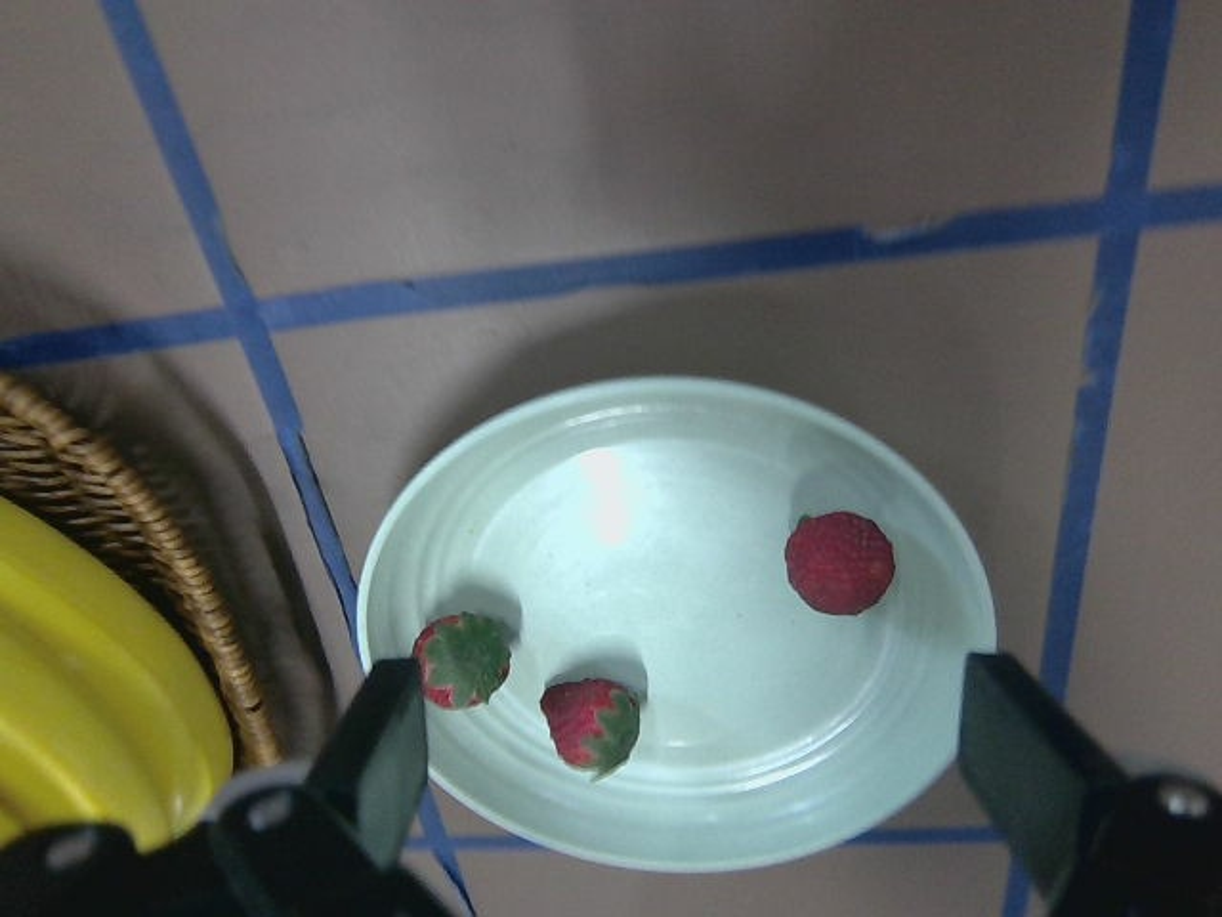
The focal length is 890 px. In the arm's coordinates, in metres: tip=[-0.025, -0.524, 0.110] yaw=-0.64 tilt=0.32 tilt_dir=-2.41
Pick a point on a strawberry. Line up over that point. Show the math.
Strawberry: pixel (837, 554)
Going straight down, the gripper lands at: (696, 418)
Error right in the picture ≈ 0.040 m
Error up in the picture ≈ -0.037 m
Picture right, in the arm's axes = (cos(yaw), sin(yaw)) = (cos(-0.64), sin(-0.64)) = (0.802, -0.597)
Picture up, in the arm's axes = (-sin(yaw), cos(yaw)) = (0.597, 0.802)
Move = error right × picture right + error up × picture up = 0.040 × (0.802, -0.597) + (-0.037) × (0.597, 0.802) = (0.010, -0.054) m
New position = tip + move = (-0.025, -0.524) + (0.010, -0.054) = (-0.015, -0.578) m
Length of the move = √(0.010² + (-0.054)²) = 0.055 m
Lined up before the move (within 0.02 m)? 0.055 ≥ 0.02, so no
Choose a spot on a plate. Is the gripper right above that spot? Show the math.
Plate: pixel (617, 516)
Going straight down, the gripper lands at: (696, 418)
Error right in the picture ≈ -0.024 m
Error up in the picture ≈ -0.039 m
Picture right, in the arm's axes = (cos(yaw), sin(yaw)) = (cos(-0.64), sin(-0.64)) = (0.802, -0.597)
Picture up, in the arm's axes = (-sin(yaw), cos(yaw)) = (0.597, 0.802)
Move = error right × picture right + error up × picture up = -0.024 × (0.802, -0.597) + (-0.039) × (0.597, 0.802) = (-0.043, -0.017) m
New position = tip + move = (-0.025, -0.524) + (-0.043, -0.017) = (-0.068, -0.541) m
Length of the move = √((-0.043)² + (-0.017)²) = 0.046 m
Lined up (within 0.02 m)? 0.046 ≥ 0.02, so no
